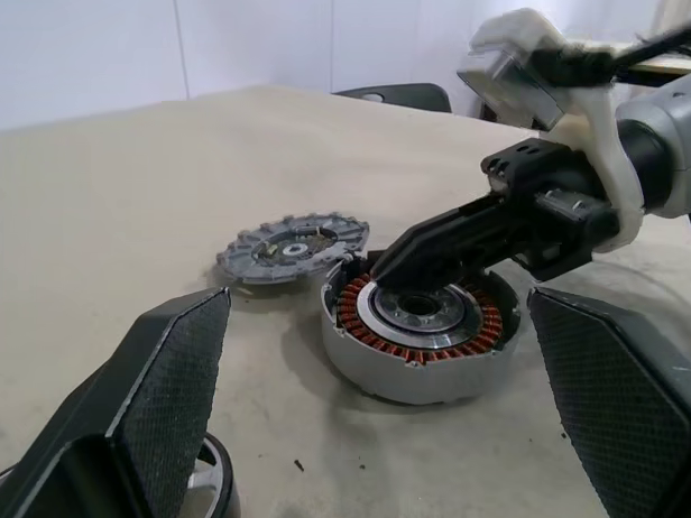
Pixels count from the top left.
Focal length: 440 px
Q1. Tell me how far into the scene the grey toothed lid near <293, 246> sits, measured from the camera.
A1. Roughly 0.267m.

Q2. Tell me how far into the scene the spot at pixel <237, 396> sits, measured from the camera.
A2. Roughly 0.186m.

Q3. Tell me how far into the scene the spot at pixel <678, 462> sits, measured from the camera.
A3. Roughly 0.058m.

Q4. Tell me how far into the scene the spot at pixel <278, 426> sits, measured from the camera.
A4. Roughly 0.173m.

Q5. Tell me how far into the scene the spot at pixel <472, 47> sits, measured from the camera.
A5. Roughly 0.174m.

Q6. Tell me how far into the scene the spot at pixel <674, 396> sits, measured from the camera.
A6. Roughly 0.059m.

